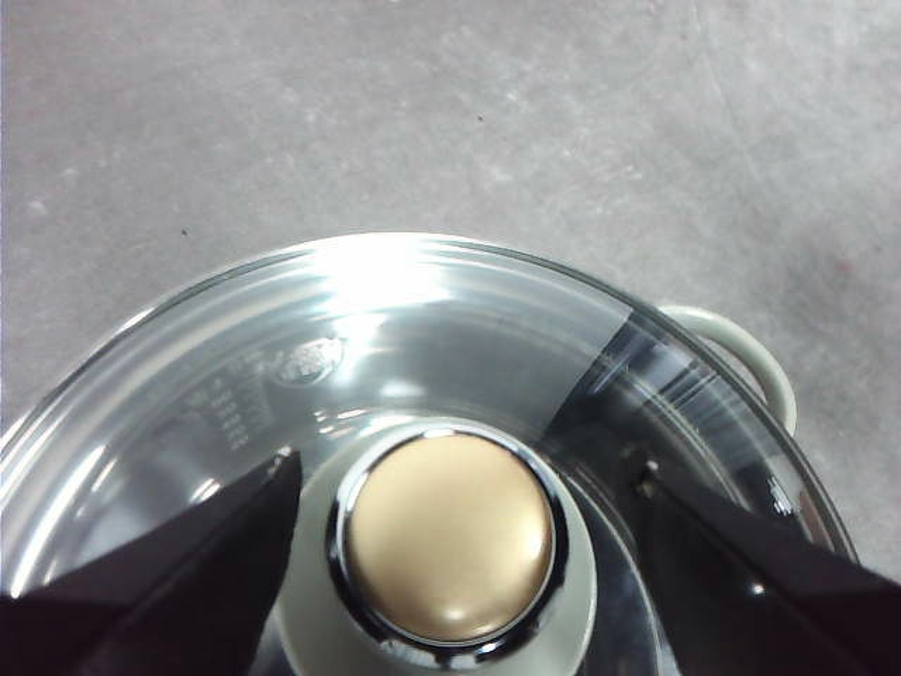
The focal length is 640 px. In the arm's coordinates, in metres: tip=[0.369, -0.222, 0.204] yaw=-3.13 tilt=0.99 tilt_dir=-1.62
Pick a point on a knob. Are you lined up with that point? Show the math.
Knob: pixel (448, 528)
Going straight down, the gripper lands at: (460, 468)
Offset right in the image ~ -0.002 m
Offset up in the image ~ -0.015 m
Image right, in the arm's axes = (cos(yaw), sin(yaw)) = (cos(-3.13), sin(-3.13)) = (-1.000, -0.012)
Image up, in the arm's axes = (-sin(yaw), cos(yaw)) = (0.012, -1.000)
Move = offset right * image right + offset up * image up = -0.002 * (-1.000, -0.012) + (-0.015) * (0.012, -1.000) = (0.002, 0.015) m
Goal = tip + move = (0.369, -0.222) + (0.002, 0.015) = (0.371, -0.207) m
Distance to move = sqrt(0.002**2 + 0.015**2) = 0.015 m
Lined up (within 0.02 m)? 0.015 < 0.02, so yes
